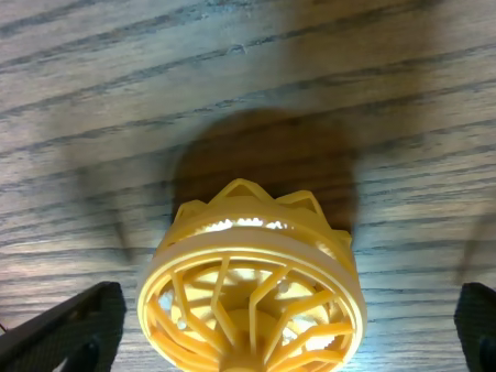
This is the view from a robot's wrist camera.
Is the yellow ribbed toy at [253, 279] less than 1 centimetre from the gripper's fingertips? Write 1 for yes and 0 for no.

0

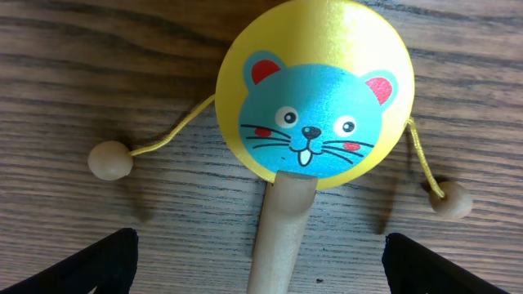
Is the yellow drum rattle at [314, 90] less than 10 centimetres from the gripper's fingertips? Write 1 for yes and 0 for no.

1

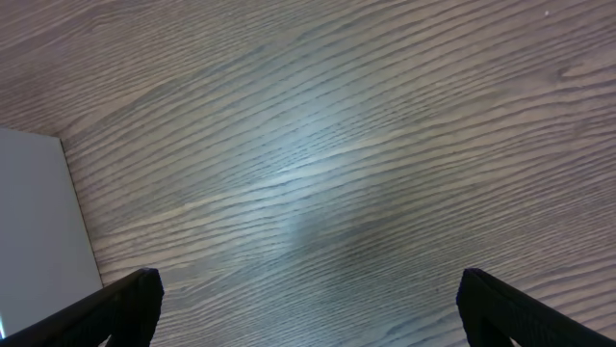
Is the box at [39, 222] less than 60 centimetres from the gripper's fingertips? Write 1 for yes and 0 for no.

1

